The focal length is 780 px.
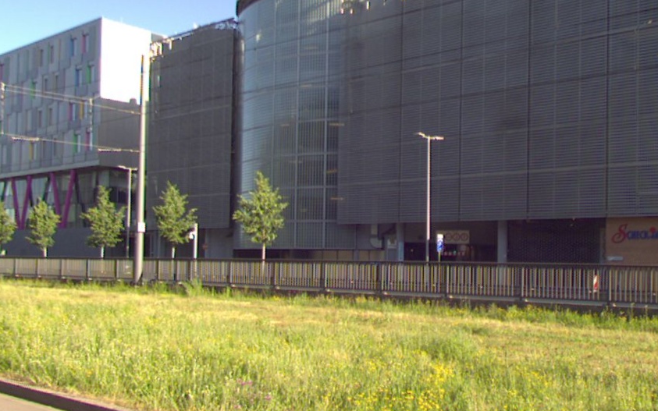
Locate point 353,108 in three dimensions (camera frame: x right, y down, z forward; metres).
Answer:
(2.07, -7.53, 62.90)

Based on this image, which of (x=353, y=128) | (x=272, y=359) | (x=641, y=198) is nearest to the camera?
(x=272, y=359)

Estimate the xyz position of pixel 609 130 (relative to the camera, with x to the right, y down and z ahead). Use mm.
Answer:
(16989, -4400, 46503)

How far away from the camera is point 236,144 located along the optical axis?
7215 centimetres

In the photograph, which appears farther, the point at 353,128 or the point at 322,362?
the point at 353,128

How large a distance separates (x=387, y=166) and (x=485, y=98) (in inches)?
467

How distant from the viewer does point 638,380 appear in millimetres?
8882

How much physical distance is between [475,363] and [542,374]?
5.66ft

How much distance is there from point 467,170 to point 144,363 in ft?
150

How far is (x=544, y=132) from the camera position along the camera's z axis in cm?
4948

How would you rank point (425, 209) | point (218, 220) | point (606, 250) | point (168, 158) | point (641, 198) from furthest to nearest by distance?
point (168, 158)
point (218, 220)
point (425, 209)
point (606, 250)
point (641, 198)

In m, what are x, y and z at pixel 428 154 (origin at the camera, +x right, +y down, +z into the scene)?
(7.20, -3.60, 55.91)

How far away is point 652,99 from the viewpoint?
4531cm

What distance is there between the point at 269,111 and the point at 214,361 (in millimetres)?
57555

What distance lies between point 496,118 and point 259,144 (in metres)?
22.4

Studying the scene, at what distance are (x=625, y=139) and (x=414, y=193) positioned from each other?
15808 millimetres

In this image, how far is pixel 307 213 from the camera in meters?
63.4

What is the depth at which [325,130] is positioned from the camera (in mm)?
63395

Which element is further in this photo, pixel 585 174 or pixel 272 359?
pixel 585 174

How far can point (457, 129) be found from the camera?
54342 millimetres

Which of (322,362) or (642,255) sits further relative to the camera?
(642,255)

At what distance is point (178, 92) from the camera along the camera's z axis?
77.7m

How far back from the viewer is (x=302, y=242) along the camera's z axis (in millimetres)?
63644
